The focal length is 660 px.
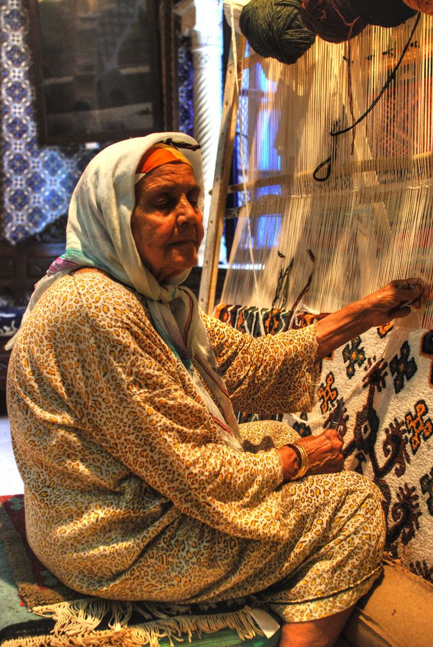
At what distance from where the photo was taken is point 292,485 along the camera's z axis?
1.48 meters

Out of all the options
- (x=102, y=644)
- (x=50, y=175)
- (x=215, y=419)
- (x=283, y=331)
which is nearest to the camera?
(x=102, y=644)

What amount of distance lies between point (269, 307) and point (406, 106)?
838 mm

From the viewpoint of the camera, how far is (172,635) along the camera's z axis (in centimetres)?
133

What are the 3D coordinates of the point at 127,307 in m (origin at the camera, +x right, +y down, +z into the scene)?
(-0.18, -0.03, 1.36)

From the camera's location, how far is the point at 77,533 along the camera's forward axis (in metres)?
1.34

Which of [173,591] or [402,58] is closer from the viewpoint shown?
[173,591]

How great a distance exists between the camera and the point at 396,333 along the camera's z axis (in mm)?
1753

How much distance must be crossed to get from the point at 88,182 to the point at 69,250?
16cm

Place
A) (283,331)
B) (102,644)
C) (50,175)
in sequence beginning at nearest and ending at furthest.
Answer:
(102,644) < (283,331) < (50,175)

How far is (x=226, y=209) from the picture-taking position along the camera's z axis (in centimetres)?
269

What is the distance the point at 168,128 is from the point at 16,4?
163 cm

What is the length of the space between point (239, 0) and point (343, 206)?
779 mm

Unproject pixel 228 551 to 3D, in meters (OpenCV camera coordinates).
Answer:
(0.02, 0.48, 1.37)

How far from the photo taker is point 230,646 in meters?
1.33

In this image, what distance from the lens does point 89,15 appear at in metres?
5.50

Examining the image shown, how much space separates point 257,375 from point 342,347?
300mm

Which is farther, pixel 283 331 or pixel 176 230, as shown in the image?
pixel 283 331

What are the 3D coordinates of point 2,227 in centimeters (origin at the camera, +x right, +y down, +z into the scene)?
(-186, -83, 569)

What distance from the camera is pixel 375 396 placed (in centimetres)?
177

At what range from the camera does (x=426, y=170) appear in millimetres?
1674

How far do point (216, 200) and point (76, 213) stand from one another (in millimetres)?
1179

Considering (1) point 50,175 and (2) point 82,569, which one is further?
(1) point 50,175
